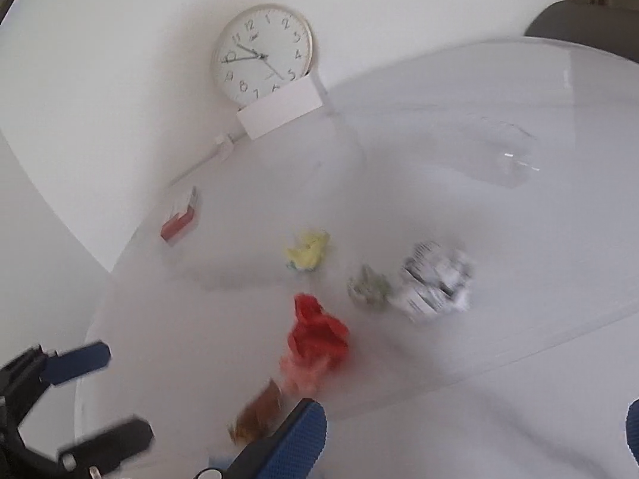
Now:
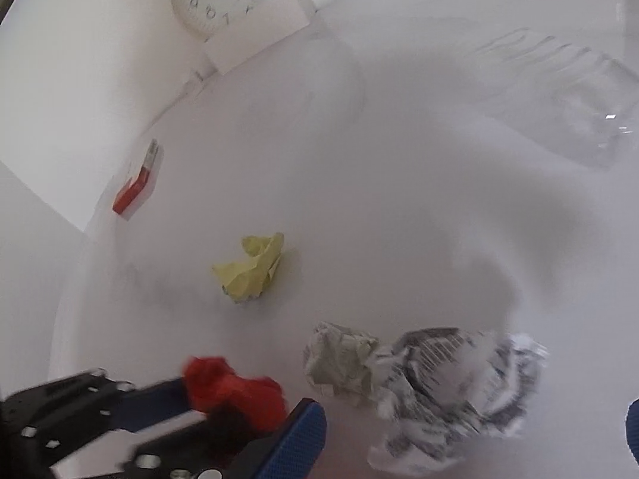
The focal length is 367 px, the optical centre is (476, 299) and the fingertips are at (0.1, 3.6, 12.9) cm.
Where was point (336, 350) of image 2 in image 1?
[368, 277]
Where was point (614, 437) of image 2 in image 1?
[528, 305]
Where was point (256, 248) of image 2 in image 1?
[312, 240]
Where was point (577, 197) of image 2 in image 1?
[494, 201]
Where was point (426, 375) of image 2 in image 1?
[419, 263]
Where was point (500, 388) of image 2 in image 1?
[454, 271]
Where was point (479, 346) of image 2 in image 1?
[442, 246]
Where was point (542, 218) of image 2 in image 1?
[475, 213]
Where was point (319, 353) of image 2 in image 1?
[359, 278]
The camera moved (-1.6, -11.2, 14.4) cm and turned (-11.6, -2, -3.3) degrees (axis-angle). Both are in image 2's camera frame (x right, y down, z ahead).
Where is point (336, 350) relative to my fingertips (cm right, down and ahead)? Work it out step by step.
In image 1: (368, 277)
Lens distortion: small
Without the rotation = (368, 277) rotated by (11.6, 2, 3.3) degrees = (382, 195)
Disparity in y = 195 - 350 = -155 px
Pixels from centre = 195 - 299 = -104 px
Depth = (focal length * move down - pixels from centre * move ahead) / disparity = (367 * (-11.2) - (-104) * 14.4) / (-155) = (-4110.4 - (-1497.6)) / (-155) = -2612.8 / (-155) = 16.9 cm
Right of the camera: about -6.8 cm
Down from the camera: about 2.5 cm
Offset = (right, down, depth) - fingertips = (-6.8, 2.5, 16.9) - (0.1, 3.6, 12.9) = (-6.9, -1.1, 4.0) cm
Between the fingers? no
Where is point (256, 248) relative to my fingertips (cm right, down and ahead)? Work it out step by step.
In image 1: (312, 240)
Lens distortion: large, but it has little effect on this depth
Without the rotation = (312, 240) rotated by (11.6, 2, 3.3) degrees = (324, 152)
Disparity in y = 152 - 248 = -96 px
Pixels from centre = 152 - 299 = -147 px
Depth = (focal length * move down - pixels from centre * move ahead) / disparity = (367 * (-11.2) - (-147) * 14.4) / (-96) = (-4110.4 - (-2116.8)) / (-96) = -1993.6 / (-96) = 20.8 cm
Right of the camera: about -14.4 cm
Down from the camera: about -3.3 cm
Offset = (right, down, depth) - fingertips = (-14.4, -3.3, 20.8) - (0.1, 3.6, 12.9) = (-14.5, -6.9, 7.9) cm
Between the fingers? no
